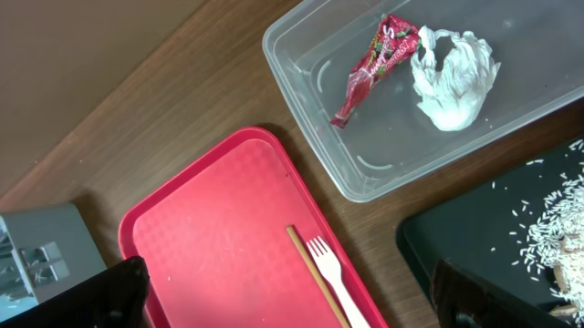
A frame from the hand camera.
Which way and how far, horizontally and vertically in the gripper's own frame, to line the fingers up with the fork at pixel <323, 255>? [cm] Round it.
4cm right, then 18cm down
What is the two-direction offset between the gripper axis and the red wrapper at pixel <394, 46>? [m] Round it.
0.11m right, then 0.05m up
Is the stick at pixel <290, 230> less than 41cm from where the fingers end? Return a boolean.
true
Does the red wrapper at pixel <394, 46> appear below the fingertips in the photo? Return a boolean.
false
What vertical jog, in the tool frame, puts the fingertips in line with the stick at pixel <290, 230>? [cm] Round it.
16cm down
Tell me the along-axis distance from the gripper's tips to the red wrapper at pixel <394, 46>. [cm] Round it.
~28cm
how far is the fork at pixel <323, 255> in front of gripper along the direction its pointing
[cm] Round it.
~20cm
